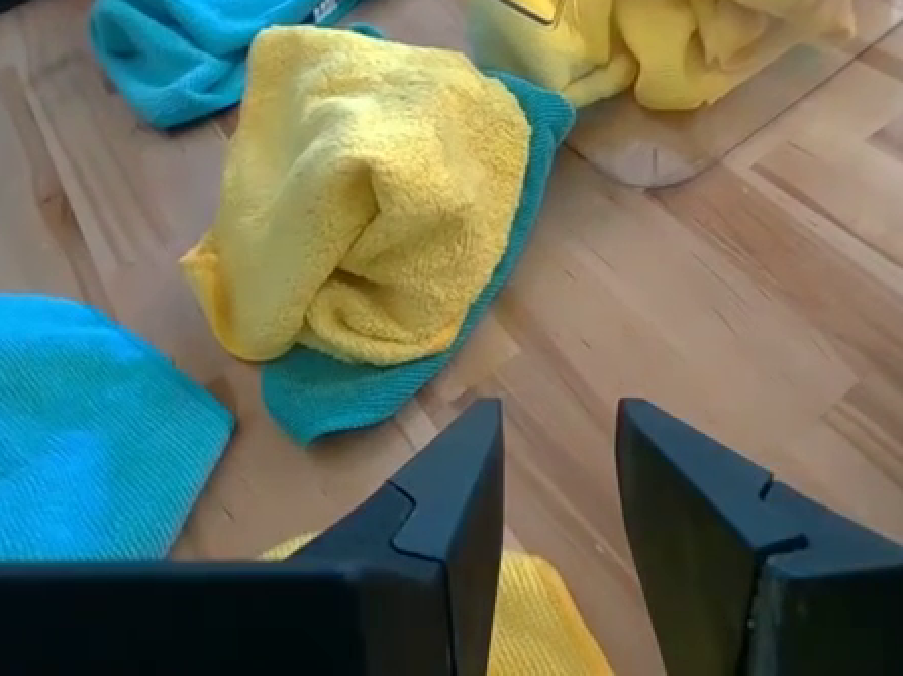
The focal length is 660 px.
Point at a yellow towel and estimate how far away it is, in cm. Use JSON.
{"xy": [344, 259], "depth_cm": 24.0}
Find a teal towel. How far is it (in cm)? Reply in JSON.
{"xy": [47, 455], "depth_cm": 23.1}
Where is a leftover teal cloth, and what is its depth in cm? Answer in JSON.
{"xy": [326, 394], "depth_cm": 24.6}
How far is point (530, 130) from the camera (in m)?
0.269
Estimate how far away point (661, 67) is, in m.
0.300
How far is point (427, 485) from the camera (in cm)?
7.3
